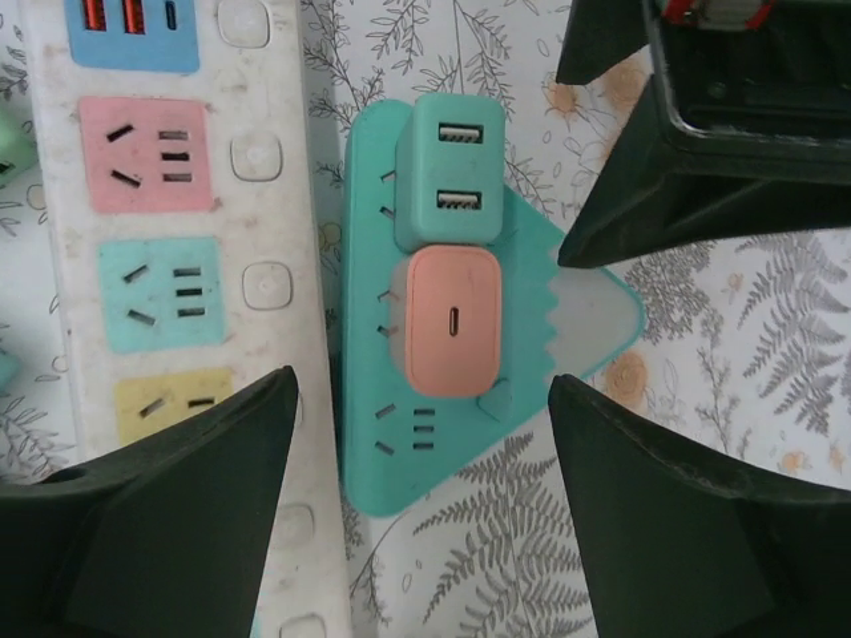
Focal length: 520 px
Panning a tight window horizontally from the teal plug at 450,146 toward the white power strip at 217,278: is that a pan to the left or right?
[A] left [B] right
[A]
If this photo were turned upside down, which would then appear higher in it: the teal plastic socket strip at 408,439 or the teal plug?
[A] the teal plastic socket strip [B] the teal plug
[A]
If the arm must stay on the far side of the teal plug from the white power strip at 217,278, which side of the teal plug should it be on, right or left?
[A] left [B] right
[B]
